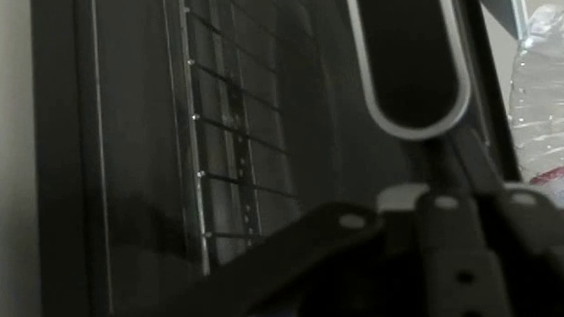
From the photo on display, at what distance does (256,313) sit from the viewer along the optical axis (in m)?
0.10

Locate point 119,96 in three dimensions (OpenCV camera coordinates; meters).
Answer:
(-0.068, -0.026, 0.285)

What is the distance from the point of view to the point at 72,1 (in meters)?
0.27

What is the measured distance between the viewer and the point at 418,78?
0.487 feet

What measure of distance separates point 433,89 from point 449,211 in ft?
0.12

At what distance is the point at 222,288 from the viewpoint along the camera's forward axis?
104mm

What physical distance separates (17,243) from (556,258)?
9.76 inches

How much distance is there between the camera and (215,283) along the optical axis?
10.6 cm

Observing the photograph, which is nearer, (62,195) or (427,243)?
(427,243)

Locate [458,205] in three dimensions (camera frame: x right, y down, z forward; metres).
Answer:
(0.033, 0.009, 0.125)

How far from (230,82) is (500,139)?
142mm

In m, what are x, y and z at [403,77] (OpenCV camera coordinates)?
(0.027, -0.018, 0.149)

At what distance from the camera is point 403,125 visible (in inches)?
5.85

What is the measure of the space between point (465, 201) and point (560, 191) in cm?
21.6

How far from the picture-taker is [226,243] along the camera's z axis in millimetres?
299

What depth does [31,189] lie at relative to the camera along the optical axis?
1.014 ft

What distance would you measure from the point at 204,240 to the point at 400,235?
17.0cm

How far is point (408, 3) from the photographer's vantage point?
15.0cm
